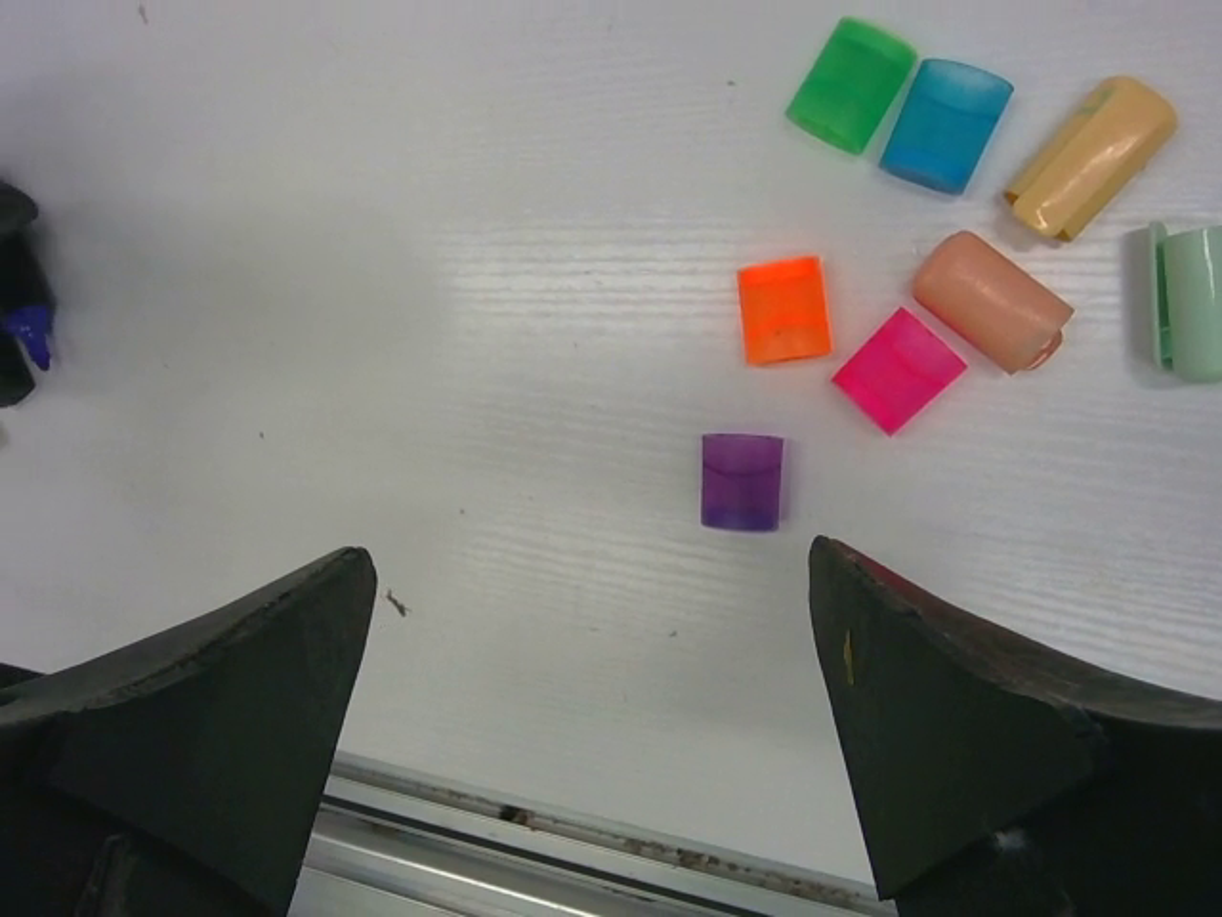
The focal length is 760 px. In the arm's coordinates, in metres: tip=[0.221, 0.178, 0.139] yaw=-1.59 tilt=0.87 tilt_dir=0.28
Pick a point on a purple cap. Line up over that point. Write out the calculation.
Purple cap: at (739, 495)
Going straight down, the gripper lands at: (704, 504)
Gap right in the picture ≈ 0.012 m
Gap up in the picture ≈ 0.003 m
Picture right, in the arm's axes = (cos(yaw), sin(yaw)) = (cos(-1.59), sin(-1.59)) = (-0.019, -1.000)
Picture up, in the arm's axes = (-sin(yaw), cos(yaw)) = (1.000, -0.019)
Move = gap right * picture right + gap up * picture up = 0.012 * (-0.019, -1.000) + 0.003 * (1.000, -0.019) = (0.003, -0.012) m
New position = tip + move = (0.221, 0.178) + (0.003, -0.012) = (0.224, 0.166) m
Length of the move = sqrt(0.003^2 + (-0.012)^2) = 0.012 m
Lined up already (within 0.02 m)? 0.012 < 0.02, so yes
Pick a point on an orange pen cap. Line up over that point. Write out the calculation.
Orange pen cap: at (787, 325)
Going straight down, the gripper lands at: (704, 504)
Gap right in the picture ≈ 0.028 m
Gap up in the picture ≈ 0.057 m
Picture right, in the arm's axes = (cos(yaw), sin(yaw)) = (cos(-1.59), sin(-1.59)) = (-0.019, -1.000)
Picture up, in the arm's axes = (-sin(yaw), cos(yaw)) = (1.000, -0.019)
Move = gap right * picture right + gap up * picture up = 0.028 * (-0.019, -1.000) + 0.057 * (1.000, -0.019) = (0.056, -0.029) m
New position = tip + move = (0.221, 0.178) + (0.056, -0.029) = (0.277, 0.149) m
Length of the move = sqrt(0.056^2 + (-0.029)^2) = 0.063 m
Lined up already (within 0.02 m)? 0.063 >= 0.02, so no
